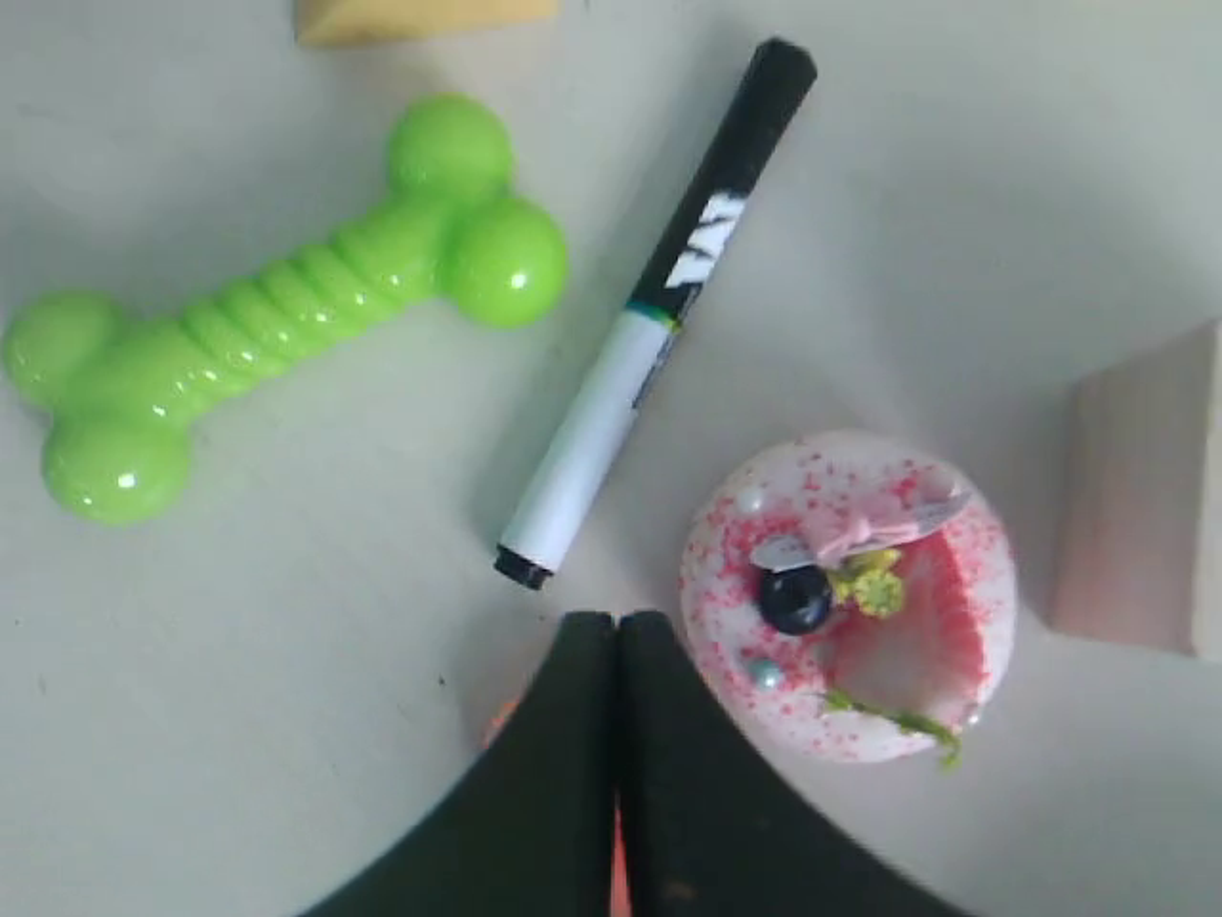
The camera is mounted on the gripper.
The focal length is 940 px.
The longest side of the marker located at (562, 491) is approximately 6 in.
The camera is separated from the pink toy cake located at (884, 669) by 7 in.
Between the pink toy cake located at (884, 669) and the marker located at (562, 491), the distance is 3 in.
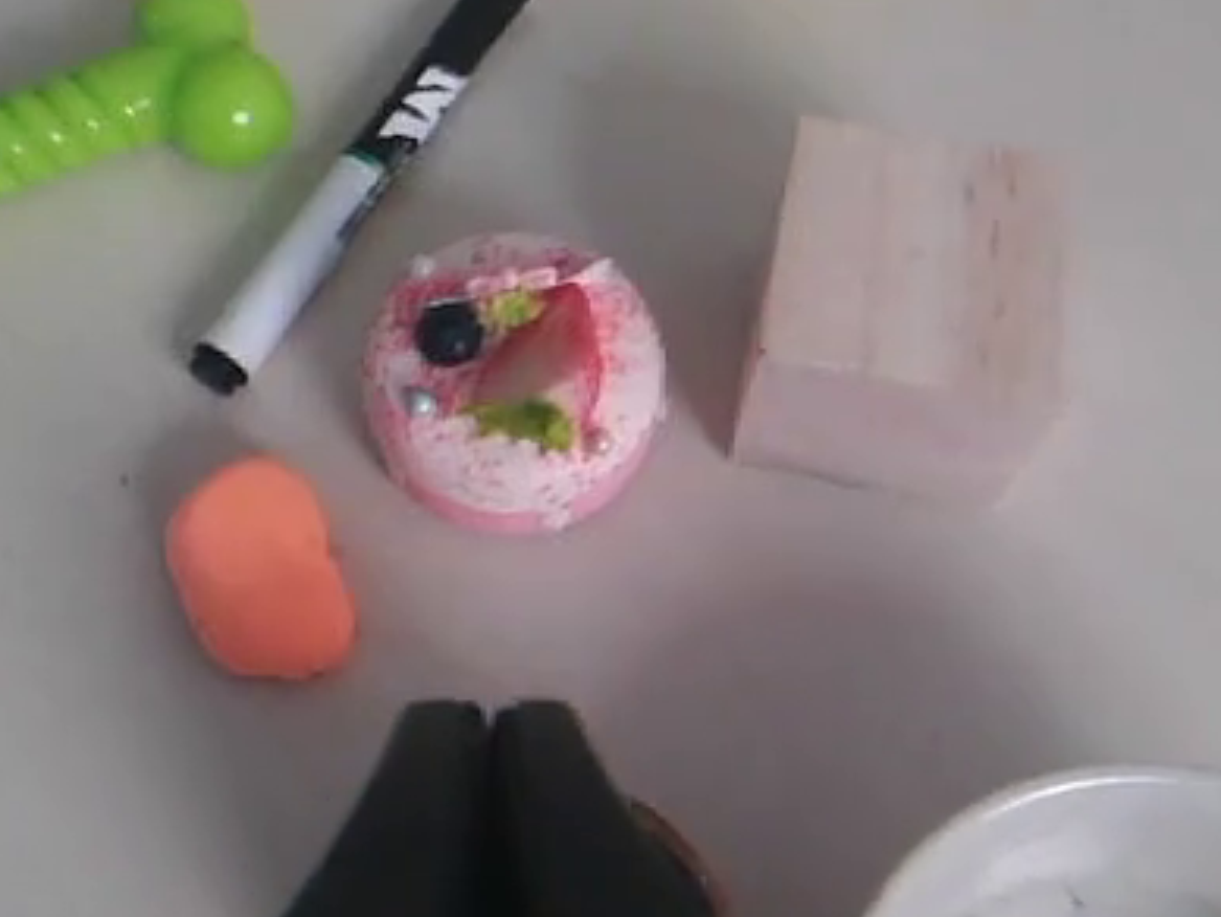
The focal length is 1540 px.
The camera is separated from the marker located at (428, 89) by 16 in.
Between the pink toy cake located at (513, 372) and the marker located at (428, 89), the distance is 4 in.
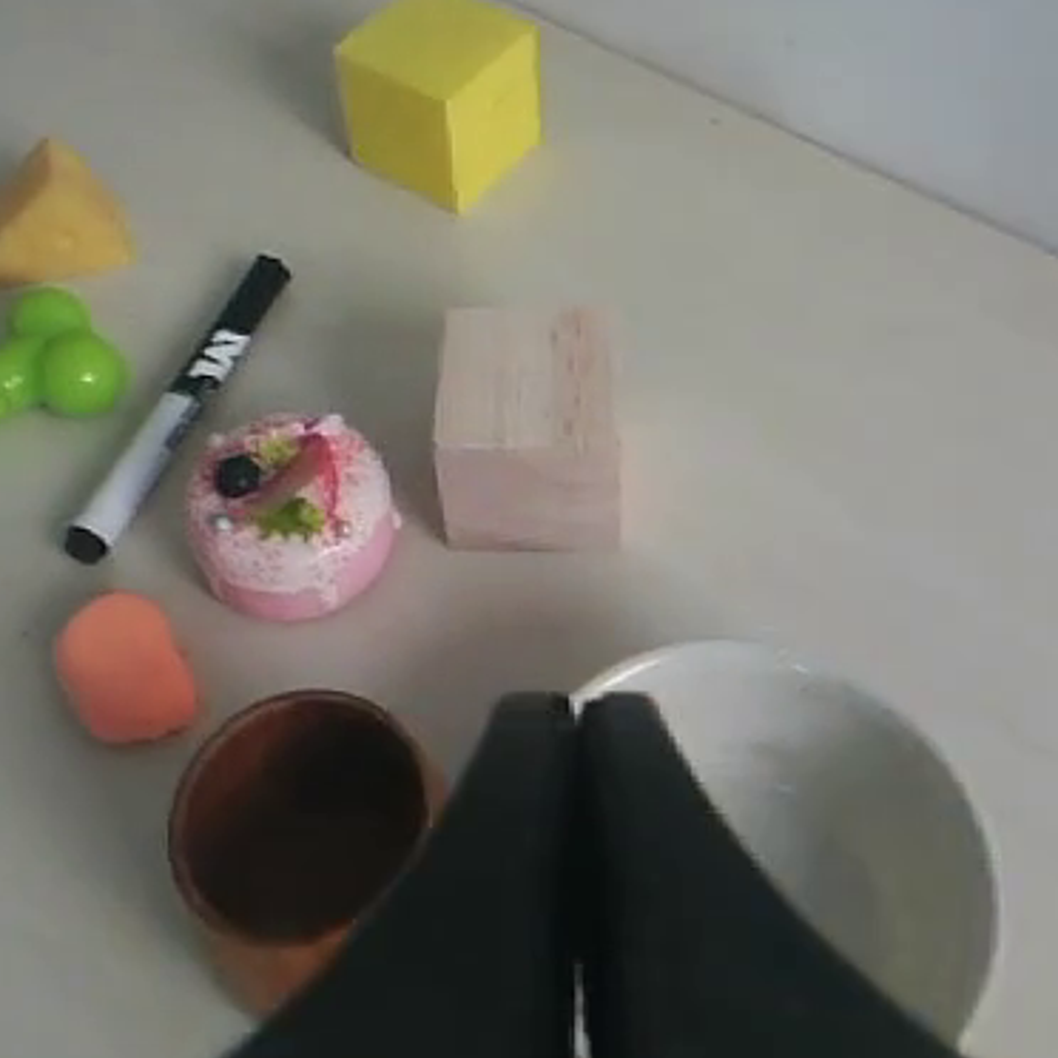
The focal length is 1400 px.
The camera is separated from the marker located at (206, 371) by 21 in.
Between the marker located at (206, 371) and the pink toy cake located at (294, 519), the distance is 4 in.
